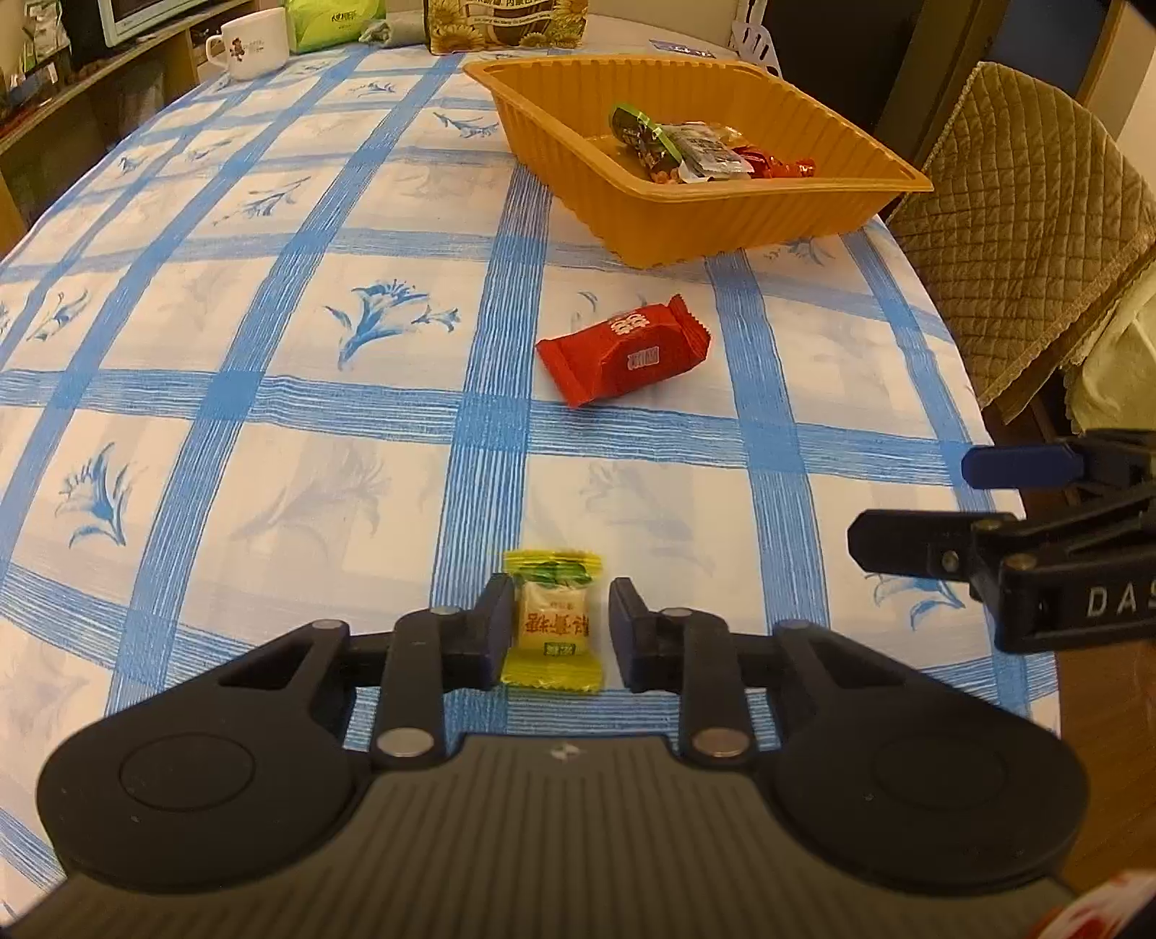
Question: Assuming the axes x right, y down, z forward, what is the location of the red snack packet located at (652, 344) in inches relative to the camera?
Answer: (1.4, -1.8, 8.2)

